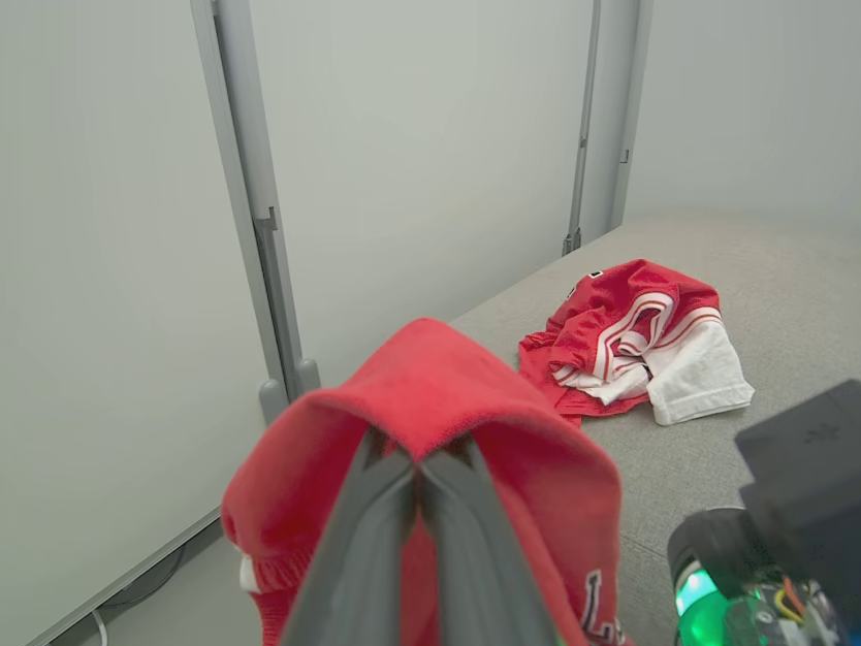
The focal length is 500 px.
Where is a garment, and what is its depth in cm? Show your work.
Pixel: (633, 347)
Opposite edges: (610, 268), (642, 401)
Apparent span = √((642 - 610)² + (401 - 268)²) = 137 px
Physical span ≈ 14.2 cm
Distance = focal length · physical span / apparent span = 500 · 14.2 / 137 = 51.8 cm
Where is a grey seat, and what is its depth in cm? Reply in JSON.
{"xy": [812, 287], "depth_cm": 72.3}
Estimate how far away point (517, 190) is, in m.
1.24
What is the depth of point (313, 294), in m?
0.83
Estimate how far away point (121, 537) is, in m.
0.67
